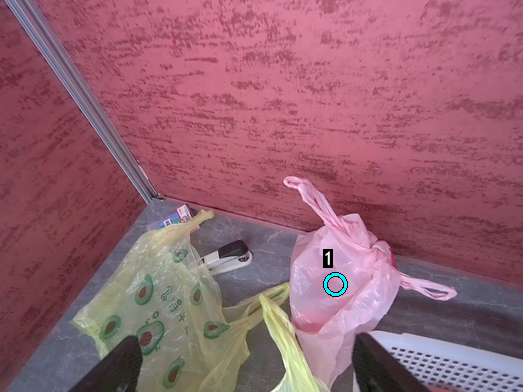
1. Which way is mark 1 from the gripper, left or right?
right
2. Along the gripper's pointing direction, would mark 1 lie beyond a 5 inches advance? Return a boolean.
true
